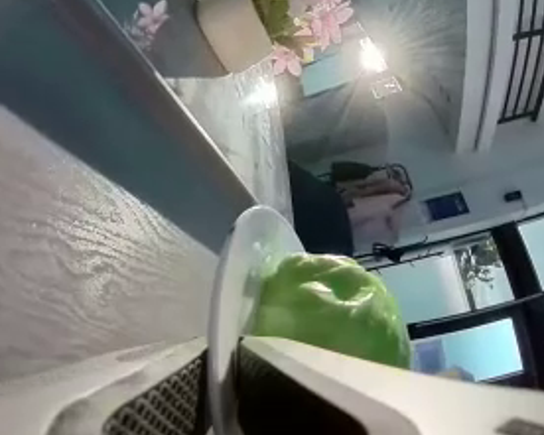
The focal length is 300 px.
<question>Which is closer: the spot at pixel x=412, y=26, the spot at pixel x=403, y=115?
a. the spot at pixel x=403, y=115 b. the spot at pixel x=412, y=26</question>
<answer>b.</answer>
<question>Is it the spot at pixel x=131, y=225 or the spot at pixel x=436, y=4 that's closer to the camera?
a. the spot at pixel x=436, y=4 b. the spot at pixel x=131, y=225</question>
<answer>b.</answer>
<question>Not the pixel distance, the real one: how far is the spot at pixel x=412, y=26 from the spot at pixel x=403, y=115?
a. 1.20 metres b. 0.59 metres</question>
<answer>a.</answer>
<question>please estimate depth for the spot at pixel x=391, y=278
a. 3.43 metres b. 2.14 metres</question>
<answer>a.</answer>
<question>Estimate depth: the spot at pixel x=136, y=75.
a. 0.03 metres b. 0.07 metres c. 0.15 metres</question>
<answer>c.</answer>
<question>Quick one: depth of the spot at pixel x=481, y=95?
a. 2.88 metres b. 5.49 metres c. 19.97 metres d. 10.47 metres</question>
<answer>a.</answer>
